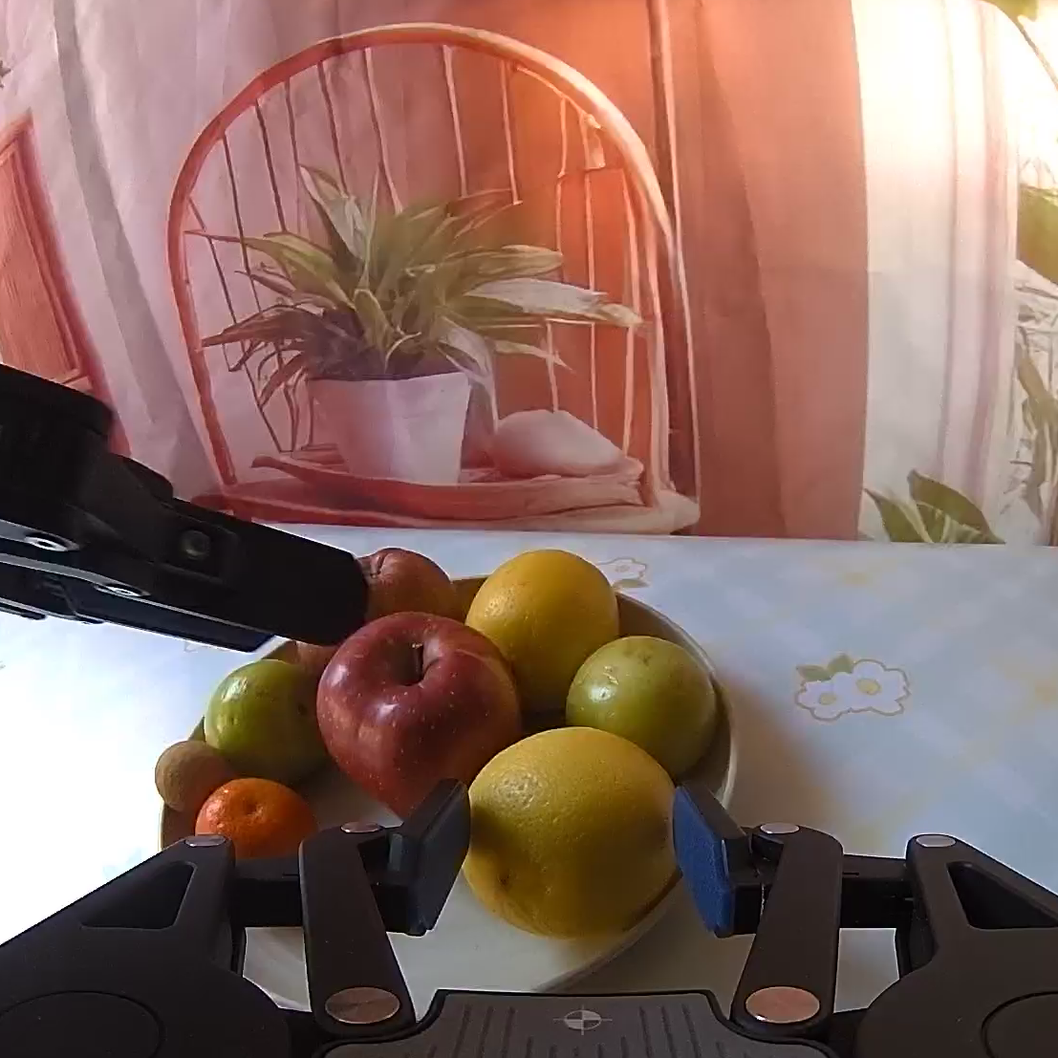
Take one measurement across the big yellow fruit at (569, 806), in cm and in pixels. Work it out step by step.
Physical size ≈ 4.5 cm
Endpoints: (569, 728), (569, 937)
Size in the image = 937 - 728 = 209 px
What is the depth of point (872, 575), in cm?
32.1
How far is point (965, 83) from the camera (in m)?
0.259
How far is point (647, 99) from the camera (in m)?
0.317
